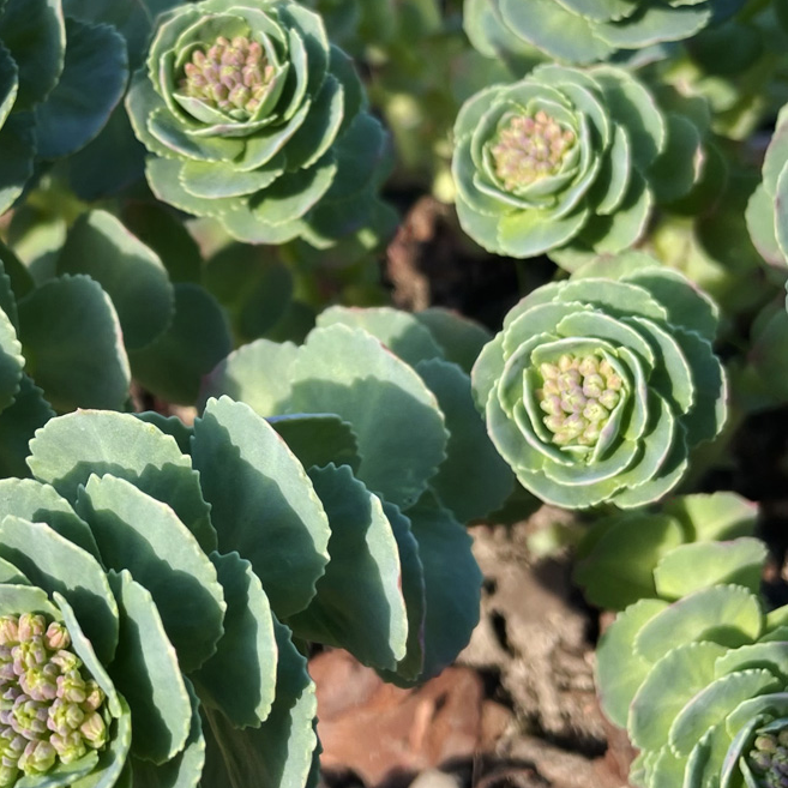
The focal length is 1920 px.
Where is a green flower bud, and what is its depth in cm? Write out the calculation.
Position in the image: (603, 386)
Edge pixels: (513, 470), (704, 296)
Span in the image = √((704 - 513)² + (470 - 296)²) = 258 px
True span ≈ 3.2 cm
Distance from the camera = focal length × true span / span in the image = 1920 × 3.2 / 258 = 23.8 cm
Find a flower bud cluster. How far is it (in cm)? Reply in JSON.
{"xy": [16, 704], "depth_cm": 18.8}
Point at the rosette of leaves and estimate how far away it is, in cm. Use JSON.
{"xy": [152, 637], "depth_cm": 18.5}
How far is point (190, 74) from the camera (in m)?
0.25
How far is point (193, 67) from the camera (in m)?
0.25
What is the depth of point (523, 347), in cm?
23.5
